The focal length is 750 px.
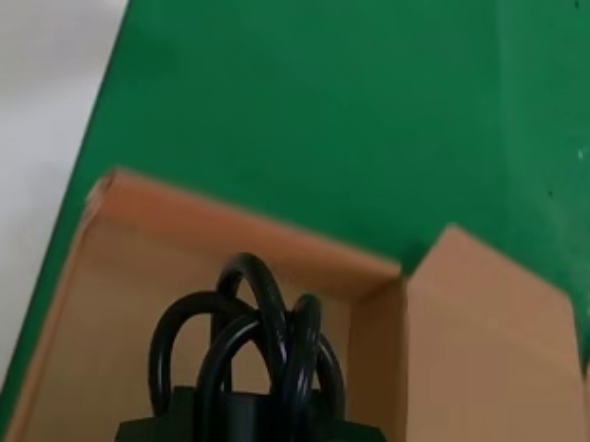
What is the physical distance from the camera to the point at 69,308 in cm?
38.5

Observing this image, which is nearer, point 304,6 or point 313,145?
point 313,145

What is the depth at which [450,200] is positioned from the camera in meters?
0.540

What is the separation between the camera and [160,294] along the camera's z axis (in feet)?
1.367

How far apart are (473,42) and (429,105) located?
0.294ft

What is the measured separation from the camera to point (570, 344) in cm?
52.6

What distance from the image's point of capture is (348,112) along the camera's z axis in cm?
52.7

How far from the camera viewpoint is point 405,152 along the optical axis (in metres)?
0.538

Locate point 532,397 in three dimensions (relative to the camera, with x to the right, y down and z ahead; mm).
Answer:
(142, 106, 485)

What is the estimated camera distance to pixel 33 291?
14.98 inches

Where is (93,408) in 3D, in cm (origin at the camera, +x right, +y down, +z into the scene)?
(-10.1, 9.4, 37.7)

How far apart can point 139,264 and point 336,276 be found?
0.114 m

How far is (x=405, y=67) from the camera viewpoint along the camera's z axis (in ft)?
1.870

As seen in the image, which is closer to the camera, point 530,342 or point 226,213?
point 226,213

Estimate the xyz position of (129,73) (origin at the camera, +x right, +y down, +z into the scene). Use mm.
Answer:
(-104, -93, 457)

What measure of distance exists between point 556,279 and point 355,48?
21.8cm

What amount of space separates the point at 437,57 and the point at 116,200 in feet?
1.013

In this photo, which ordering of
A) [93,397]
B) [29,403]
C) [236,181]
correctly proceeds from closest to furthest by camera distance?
[29,403] < [93,397] < [236,181]

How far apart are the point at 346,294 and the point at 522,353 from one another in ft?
0.388

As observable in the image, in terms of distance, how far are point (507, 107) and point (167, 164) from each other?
11.67 inches

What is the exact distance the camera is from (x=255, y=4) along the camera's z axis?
0.525m

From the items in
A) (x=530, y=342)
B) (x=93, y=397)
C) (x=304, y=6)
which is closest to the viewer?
(x=93, y=397)

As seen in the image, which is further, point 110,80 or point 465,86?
point 465,86
